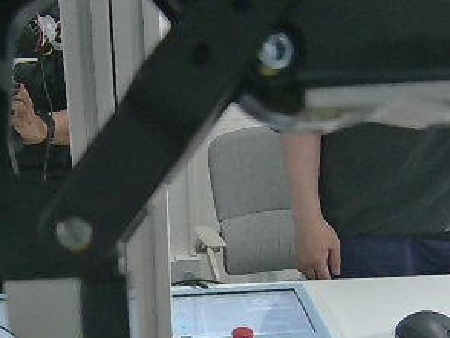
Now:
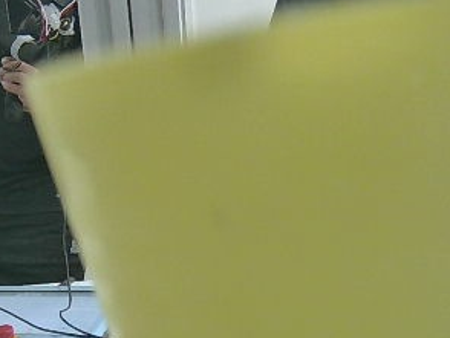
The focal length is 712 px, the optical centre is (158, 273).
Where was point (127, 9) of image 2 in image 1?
[111, 41]
